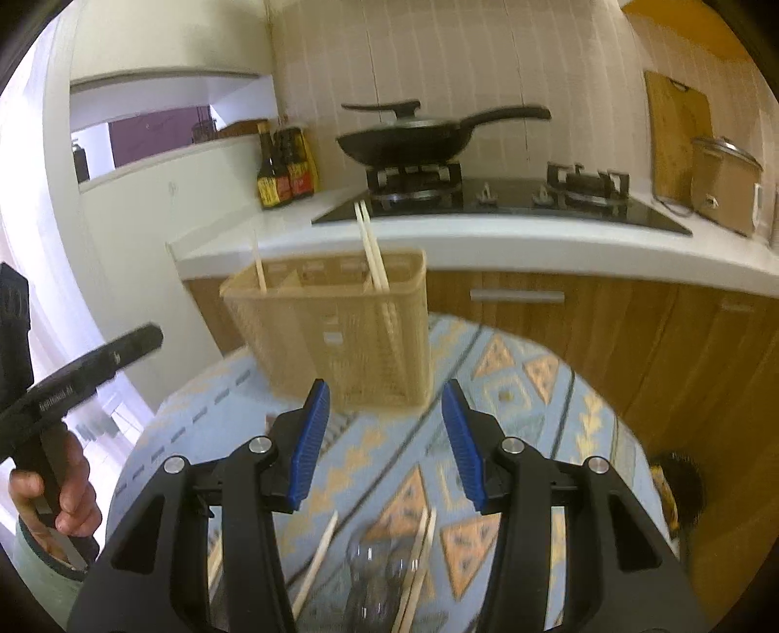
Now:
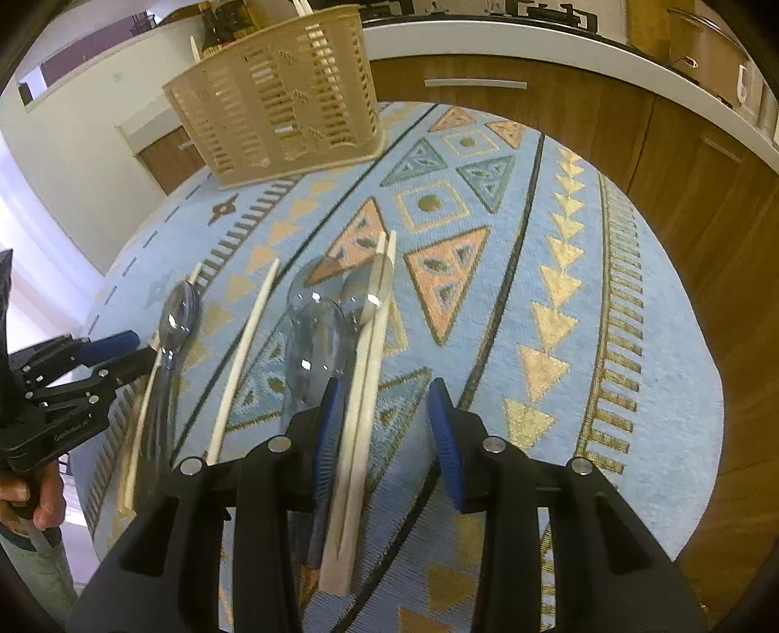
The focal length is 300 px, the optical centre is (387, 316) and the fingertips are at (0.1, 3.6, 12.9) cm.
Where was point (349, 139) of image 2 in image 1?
[400, 392]
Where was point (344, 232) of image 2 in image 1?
[393, 500]
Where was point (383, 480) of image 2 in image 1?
out of view
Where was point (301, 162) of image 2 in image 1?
[354, 401]
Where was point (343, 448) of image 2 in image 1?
out of view
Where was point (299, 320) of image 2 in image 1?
[357, 575]
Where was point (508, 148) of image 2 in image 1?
[539, 405]
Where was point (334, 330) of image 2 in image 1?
[383, 590]
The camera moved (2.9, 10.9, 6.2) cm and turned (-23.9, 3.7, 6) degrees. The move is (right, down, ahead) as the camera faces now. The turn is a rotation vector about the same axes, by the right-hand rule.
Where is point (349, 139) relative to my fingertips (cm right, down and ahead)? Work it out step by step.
Same point in image 1: (400, 392)
Lens distortion: too large to triangulate
Estimated depth ≈ 22.3 cm
Right of the camera ≈ -3.3 cm
Down from the camera ≈ -15.3 cm
From the fingertips = (right, down, depth) − fingertips = (-3.3, -15.3, 22.3) − (0.1, 3.6, 12.9) = (-3.4, -18.9, 9.4) cm
Would the fingertips close on that exact spot? no
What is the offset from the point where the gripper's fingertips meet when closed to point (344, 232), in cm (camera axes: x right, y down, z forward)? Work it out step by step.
Same point in image 1: (393, 500)
Lens distortion: too large to triangulate
Estimated depth ≈ 19.7 cm
Right of the camera ≈ -3.0 cm
Down from the camera ≈ -5.7 cm
From the fingertips = (right, down, depth) − fingertips = (-3.0, -5.7, 19.7) − (0.1, 3.6, 12.9) = (-3.1, -9.3, 6.8) cm
Would the fingertips close on that exact spot? no
